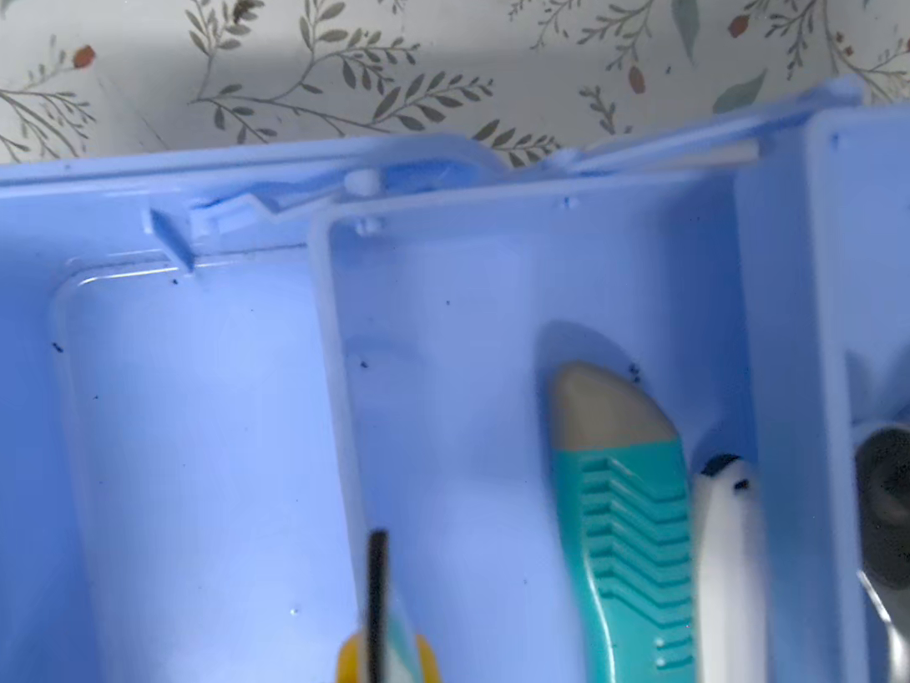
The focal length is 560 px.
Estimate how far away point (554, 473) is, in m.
0.141
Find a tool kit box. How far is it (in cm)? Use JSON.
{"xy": [224, 360], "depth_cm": 20.2}
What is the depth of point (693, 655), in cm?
13.3
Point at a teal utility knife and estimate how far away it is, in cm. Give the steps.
Location: (619, 457)
Edge pixels: (585, 643), (693, 633)
Size in the image = √((693 − 585)² + (643 − 633)²) = 108 px
Real size ≈ 2.5 cm
Distance = focal length × real size / size in the image = 560 × 2.5 / 108 = 13.0 cm
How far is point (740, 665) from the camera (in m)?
0.129
